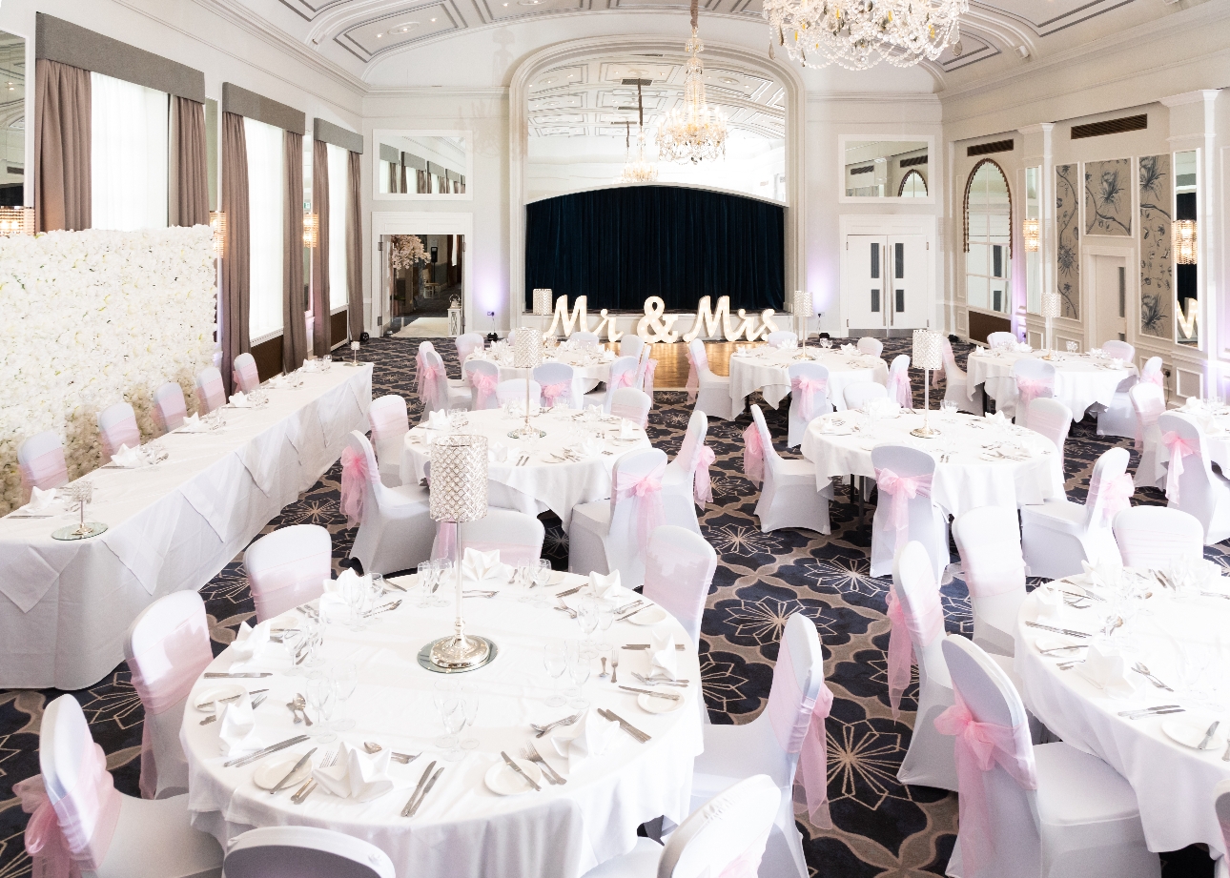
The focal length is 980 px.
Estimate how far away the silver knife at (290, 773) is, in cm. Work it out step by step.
Edges: (316, 748), (271, 794)
True size parallel to the image plane ≈ 14.9 cm
Size in pixels = sqrt((316 - 271)^2 + (794 - 748)^2) = 64 px
Depth = focal length * true size / size in pixels = 980 * 14.9 / 64 = 228.2 cm
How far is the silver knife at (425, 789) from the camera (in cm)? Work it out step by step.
Edges: (440, 768), (409, 815)
True size parallel to the image plane ≈ 12.9 cm
Size in pixels = sqrt((440 - 409)^2 + (815 - 768)^2) = 56 px
Depth = focal length * true size / size in pixels = 980 * 12.9 / 56 = 225.8 cm
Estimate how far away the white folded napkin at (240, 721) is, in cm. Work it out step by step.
Edges: (243, 694), (256, 749)
True size parallel to the image plane ≈ 14.0 cm
Size in pixels = sqrt((256 - 243)^2 + (749 - 694)^2) = 57 px
Depth = focal length * true size / size in pixels = 980 * 14.0 / 57 = 240.7 cm
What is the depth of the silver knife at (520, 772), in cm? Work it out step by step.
Edges: (500, 752), (540, 791)
True size parallel to the image plane ≈ 12.9 cm
Size in pixels = sqrt((540 - 500)^2 + (791 - 752)^2) = 56 px
Depth = focal length * true size / size in pixels = 980 * 12.9 / 56 = 225.8 cm
